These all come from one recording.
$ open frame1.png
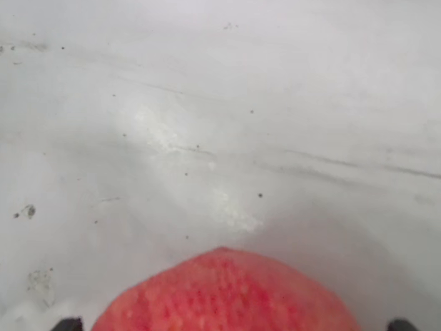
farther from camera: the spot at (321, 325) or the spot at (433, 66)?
The spot at (433, 66) is farther.
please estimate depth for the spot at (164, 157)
132 millimetres from the camera.
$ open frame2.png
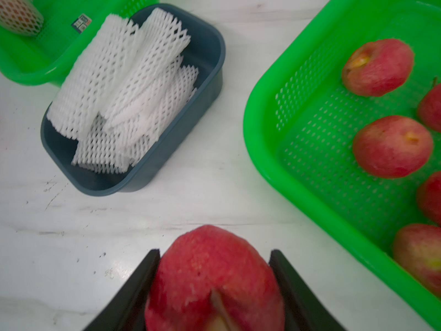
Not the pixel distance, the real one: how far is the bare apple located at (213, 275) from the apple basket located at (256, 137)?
It's about 110 millimetres.
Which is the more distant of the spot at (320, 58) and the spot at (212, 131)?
The spot at (212, 131), it's more distant.
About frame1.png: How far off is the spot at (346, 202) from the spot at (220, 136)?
approx 40 millimetres
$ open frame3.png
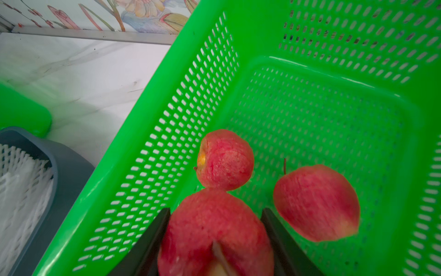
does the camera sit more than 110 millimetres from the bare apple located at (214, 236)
No.
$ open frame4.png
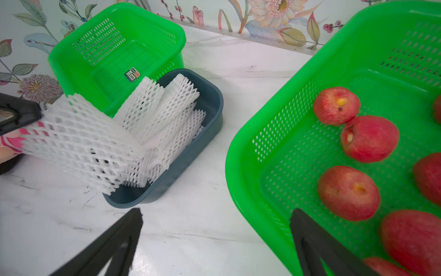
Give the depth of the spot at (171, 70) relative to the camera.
About 323 millimetres from the camera.
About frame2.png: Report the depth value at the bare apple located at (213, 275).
71 millimetres, roughly.
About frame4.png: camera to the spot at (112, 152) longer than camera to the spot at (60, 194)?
No.
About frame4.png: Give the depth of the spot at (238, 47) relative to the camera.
Estimated at 415 millimetres.
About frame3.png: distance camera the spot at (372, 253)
Its depth is about 138 millimetres.
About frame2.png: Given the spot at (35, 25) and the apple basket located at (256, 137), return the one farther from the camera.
Looks like the spot at (35, 25).
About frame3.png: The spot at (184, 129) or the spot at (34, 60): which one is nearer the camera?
That's the spot at (184, 129).
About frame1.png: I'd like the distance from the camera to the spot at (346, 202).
The spot at (346, 202) sits about 113 millimetres away.
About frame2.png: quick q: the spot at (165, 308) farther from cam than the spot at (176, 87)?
No.
